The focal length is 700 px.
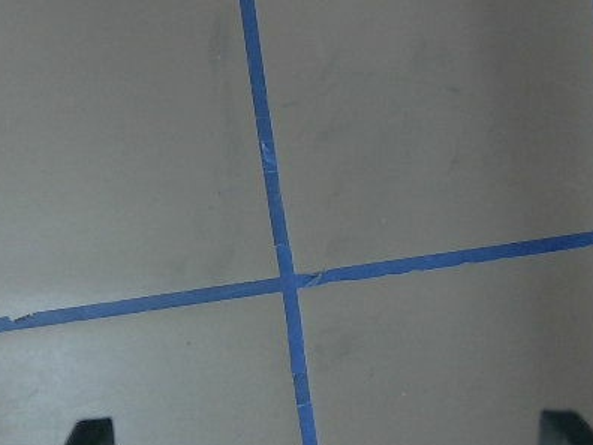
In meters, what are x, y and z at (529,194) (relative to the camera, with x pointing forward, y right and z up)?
(0.481, 0.159, 0.020)

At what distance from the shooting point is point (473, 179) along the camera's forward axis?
478mm

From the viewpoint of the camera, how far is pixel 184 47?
1.509ft

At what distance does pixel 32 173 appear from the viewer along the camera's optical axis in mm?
462

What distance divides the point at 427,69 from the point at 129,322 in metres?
0.265

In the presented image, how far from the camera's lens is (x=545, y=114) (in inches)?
18.77

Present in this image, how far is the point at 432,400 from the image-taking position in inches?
19.32

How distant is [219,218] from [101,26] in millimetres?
151

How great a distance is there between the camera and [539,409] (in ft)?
1.625

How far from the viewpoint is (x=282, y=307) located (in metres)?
0.479

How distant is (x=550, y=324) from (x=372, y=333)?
12.3 centimetres

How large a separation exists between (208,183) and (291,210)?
0.059 meters

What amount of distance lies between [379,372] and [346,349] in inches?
1.08

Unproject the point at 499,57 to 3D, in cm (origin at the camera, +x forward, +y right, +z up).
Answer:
(47.1, 13.7, 11.2)

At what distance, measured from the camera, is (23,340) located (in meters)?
0.472

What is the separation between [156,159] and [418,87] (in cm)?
18.4

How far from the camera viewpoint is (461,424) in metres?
0.493

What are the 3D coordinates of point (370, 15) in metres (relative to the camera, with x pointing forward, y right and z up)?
(0.464, 0.050, 0.139)
